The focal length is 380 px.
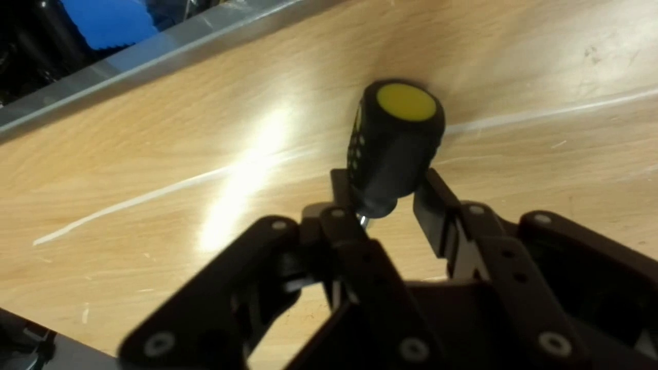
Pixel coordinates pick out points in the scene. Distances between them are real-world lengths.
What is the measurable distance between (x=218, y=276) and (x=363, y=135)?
7.4 cm

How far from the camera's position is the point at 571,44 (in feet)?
0.435

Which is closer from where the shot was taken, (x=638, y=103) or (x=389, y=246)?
(x=638, y=103)

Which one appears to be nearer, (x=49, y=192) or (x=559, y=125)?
(x=559, y=125)

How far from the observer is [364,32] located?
0.135 m

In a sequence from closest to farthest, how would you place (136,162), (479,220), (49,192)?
(479,220), (136,162), (49,192)

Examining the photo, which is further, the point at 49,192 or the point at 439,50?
the point at 49,192

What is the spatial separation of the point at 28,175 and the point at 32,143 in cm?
3.1

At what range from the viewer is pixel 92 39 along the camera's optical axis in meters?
0.245

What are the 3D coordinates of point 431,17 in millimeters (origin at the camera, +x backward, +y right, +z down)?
(-129, 34, -56)

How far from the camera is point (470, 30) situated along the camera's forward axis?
132mm

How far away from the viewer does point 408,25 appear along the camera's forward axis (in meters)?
0.132

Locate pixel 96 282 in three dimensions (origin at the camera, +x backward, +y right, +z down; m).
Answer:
(-0.312, -0.196, 0.085)

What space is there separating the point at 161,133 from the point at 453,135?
0.136 m

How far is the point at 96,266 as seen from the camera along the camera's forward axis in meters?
0.290

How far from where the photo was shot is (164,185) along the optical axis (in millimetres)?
209

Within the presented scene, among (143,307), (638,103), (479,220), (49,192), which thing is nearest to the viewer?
(479,220)

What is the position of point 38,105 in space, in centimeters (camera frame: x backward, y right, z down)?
(-21.4, -16.7, -4.3)

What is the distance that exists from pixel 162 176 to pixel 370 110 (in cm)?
12.6

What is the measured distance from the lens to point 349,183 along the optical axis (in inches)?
6.36

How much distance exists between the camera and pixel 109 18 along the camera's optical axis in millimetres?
229

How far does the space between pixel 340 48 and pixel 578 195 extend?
0.143 meters

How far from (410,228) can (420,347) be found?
0.153 metres
